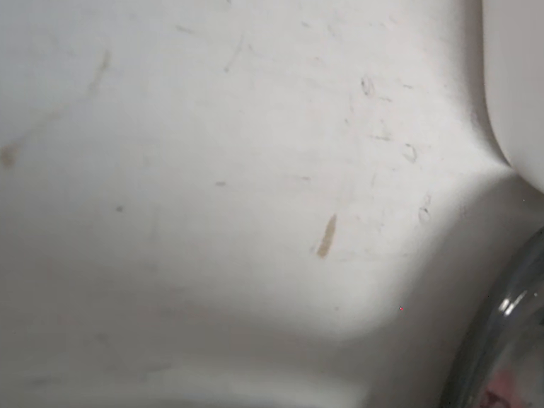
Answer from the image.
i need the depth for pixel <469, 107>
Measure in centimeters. 11.4 centimeters.
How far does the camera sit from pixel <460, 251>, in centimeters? That's 11.3 centimeters.
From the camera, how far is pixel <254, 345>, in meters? Pixel <254, 345> sits about 0.089 meters away.
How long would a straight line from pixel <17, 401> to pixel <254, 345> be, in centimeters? Estimated: 3.3 centimeters.
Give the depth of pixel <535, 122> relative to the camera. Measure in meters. The camera is 0.098 meters from pixel <535, 122>.
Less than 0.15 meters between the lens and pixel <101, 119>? Yes.
